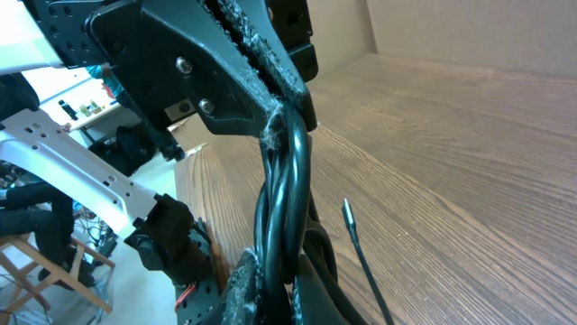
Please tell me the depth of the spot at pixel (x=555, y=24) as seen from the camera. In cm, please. 53.0 cm.
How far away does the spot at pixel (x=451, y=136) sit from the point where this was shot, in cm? 54.5 cm.
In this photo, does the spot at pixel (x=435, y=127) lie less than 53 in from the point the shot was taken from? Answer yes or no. Yes.
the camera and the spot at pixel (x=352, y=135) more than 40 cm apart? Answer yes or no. Yes.
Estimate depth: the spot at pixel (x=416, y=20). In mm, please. 813 mm.
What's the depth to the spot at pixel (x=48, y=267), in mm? 1528 mm.
